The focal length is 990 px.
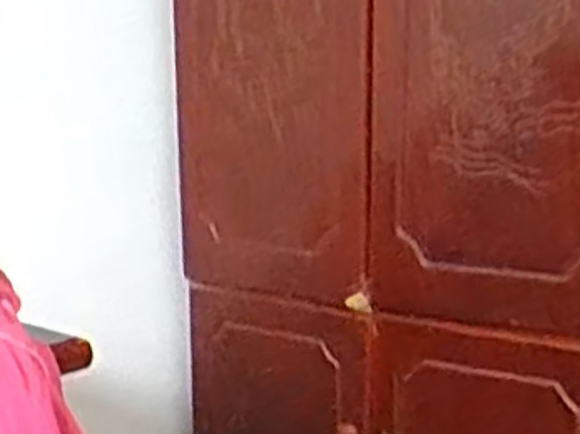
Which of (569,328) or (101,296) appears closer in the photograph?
(569,328)

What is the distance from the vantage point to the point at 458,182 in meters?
1.387

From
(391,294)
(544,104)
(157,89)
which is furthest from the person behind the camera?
(157,89)

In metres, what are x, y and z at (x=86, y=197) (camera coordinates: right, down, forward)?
(-0.354, -0.034, 1.707)

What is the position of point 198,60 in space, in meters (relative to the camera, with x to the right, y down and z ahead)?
(-0.148, -0.247, 1.604)

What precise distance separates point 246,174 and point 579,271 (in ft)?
1.753

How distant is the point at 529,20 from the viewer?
1306 millimetres

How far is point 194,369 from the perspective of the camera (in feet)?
5.647

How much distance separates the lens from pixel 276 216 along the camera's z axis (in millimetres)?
1562

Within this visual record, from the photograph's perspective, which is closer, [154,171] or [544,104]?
[544,104]

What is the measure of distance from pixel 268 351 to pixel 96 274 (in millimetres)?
356

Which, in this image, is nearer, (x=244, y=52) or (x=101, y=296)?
(x=244, y=52)

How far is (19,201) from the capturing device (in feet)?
5.604

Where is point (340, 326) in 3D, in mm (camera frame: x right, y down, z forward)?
(74, 164, 1489)

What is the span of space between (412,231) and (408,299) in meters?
0.104

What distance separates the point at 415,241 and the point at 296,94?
11.04 inches

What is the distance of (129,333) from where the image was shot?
175.3cm

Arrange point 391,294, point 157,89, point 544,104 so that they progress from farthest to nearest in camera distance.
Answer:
point 157,89 → point 391,294 → point 544,104

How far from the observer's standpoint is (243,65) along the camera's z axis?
1548 millimetres

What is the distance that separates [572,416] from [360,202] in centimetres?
41.4

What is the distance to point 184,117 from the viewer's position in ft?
5.387

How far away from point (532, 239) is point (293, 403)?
47.4 centimetres

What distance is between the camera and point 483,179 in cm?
136.6
